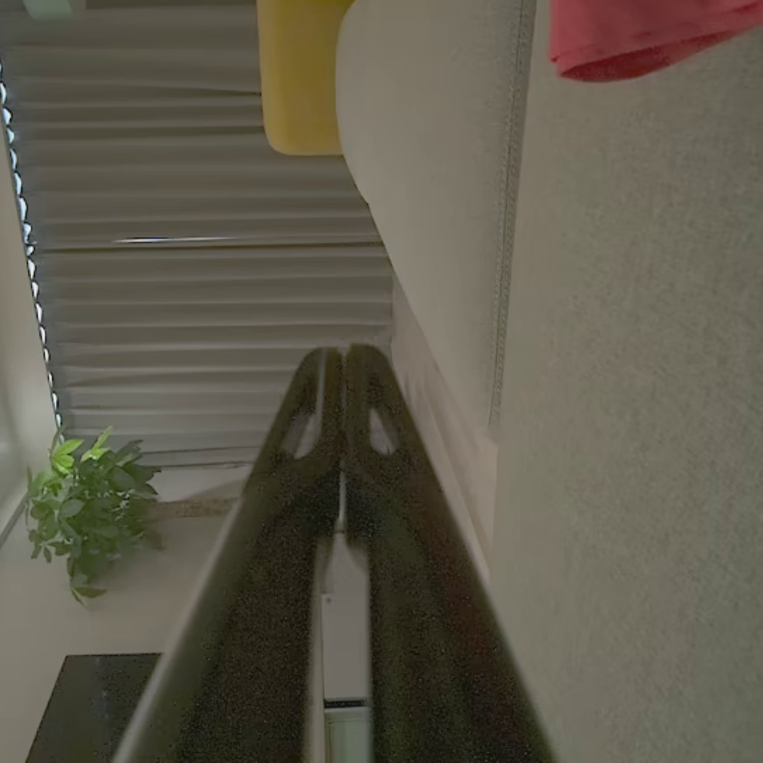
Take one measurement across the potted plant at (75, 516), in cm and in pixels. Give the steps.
Physical size ≈ 57.9 cm
Endpoints: (29, 519), (149, 512)
Size in pixels = √((149 − 29)² + (519 − 512)²) = 120 px
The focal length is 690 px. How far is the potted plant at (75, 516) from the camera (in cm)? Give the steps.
Distance from the camera = focal length × physical size ÷ size in pixels = 690 × 57.9 ÷ 120 = 332.9 cm
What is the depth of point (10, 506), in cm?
398.7
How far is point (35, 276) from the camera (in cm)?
384.8
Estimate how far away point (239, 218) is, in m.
3.77
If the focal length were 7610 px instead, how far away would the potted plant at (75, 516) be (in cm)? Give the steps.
Distance from the camera = focal length × physical size ÷ size in pixels = 7610 × 57.9 ÷ 120 = 3671.8 cm
